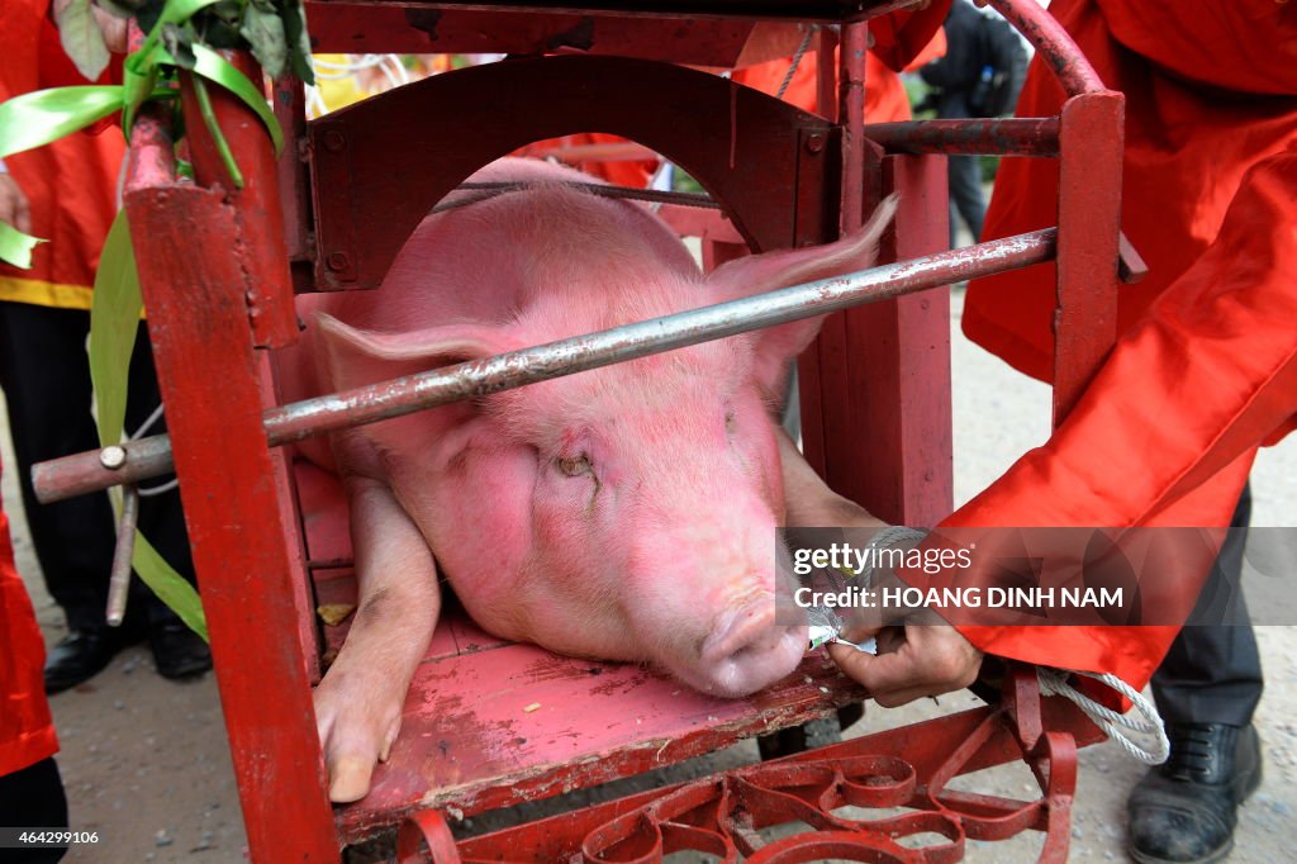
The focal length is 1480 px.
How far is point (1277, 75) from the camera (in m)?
1.481
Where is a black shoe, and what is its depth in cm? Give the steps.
Location: (81, 656)
Opposite edges: (46, 682), (119, 632)
Apparent span = sqrt((119 - 46)**2 + (682 - 632)**2) = 88 px
Physical span ~ 14.4 cm
Distance = focal length * physical span / apparent span = 1480 * 14.4 / 88 = 242.2 cm
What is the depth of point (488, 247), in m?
1.610
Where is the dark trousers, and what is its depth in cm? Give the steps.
Location: (1216, 650)
Opposite edges: (1200, 720), (1246, 489)
Apparent span = sqrt((1246 - 1200)**2 + (720 - 489)**2) = 236 px
Physical span ~ 29.2 cm
Distance = focal length * physical span / apparent span = 1480 * 29.2 / 236 = 183.1 cm
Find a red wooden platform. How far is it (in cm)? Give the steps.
Location: (533, 703)
Opposite edges: (327, 649), (860, 699)
Apparent span = sqrt((860 - 327)**2 + (699 - 649)**2) = 535 px
Physical span ~ 48.9 cm
Distance = focal length * physical span / apparent span = 1480 * 48.9 / 535 = 135.3 cm
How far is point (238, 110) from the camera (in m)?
1.117
